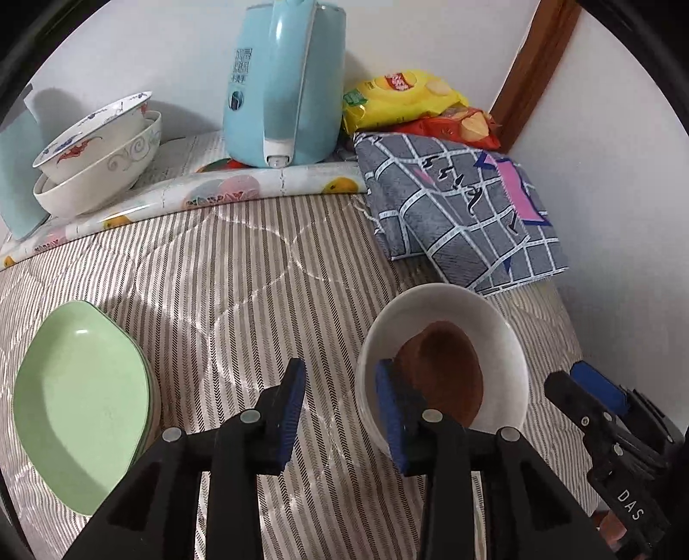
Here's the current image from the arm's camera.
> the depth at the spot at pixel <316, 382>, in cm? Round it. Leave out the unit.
18
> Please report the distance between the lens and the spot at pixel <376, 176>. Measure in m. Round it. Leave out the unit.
0.22
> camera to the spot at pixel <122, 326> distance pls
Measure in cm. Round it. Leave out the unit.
16
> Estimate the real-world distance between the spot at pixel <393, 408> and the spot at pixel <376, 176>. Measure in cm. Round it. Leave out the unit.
20
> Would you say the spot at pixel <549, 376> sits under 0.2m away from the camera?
yep
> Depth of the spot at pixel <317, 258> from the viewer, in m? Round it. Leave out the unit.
0.23
